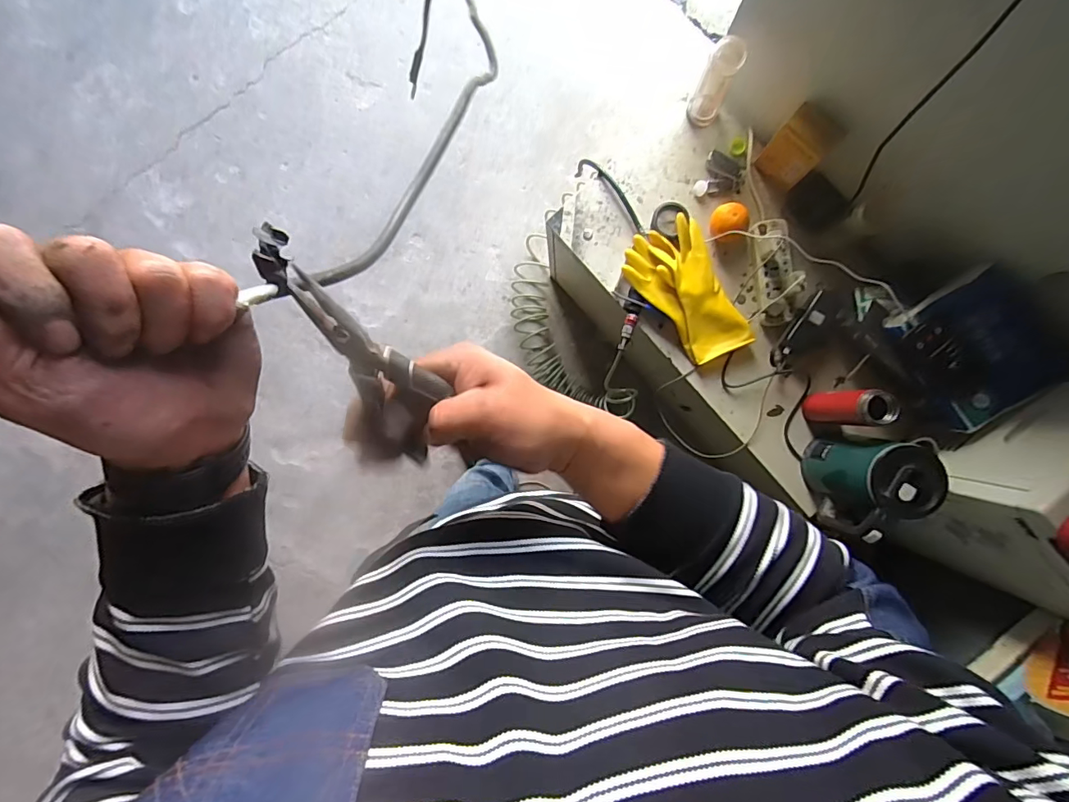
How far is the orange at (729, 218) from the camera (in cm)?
85.6
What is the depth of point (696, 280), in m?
0.849
